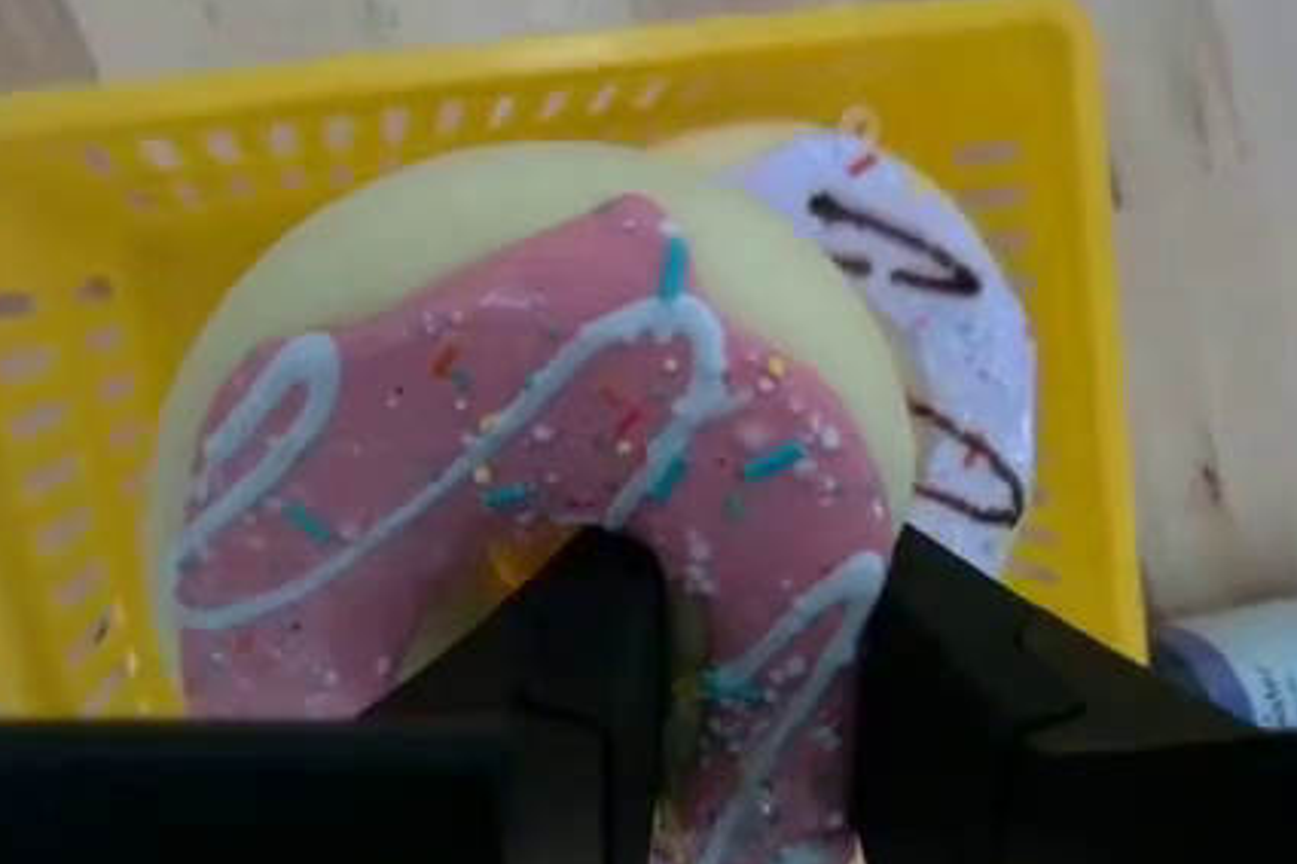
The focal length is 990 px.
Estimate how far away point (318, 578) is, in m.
0.08
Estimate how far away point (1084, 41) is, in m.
0.13
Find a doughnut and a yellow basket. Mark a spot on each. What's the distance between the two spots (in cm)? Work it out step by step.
Doughnut: at (852, 196), depth ~ 12.7 cm
Yellow basket: at (68, 212), depth ~ 13.2 cm
Gap across the image ~ 10.4 cm
Depth gap = 13.2 - 12.7 = 0.5 cm
Total distance = sqrt(gap across the image**2 + depth gap**2) = sqrt(10.4**2 + 0.5**2) = 10.4 cm
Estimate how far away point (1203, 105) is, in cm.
22.1
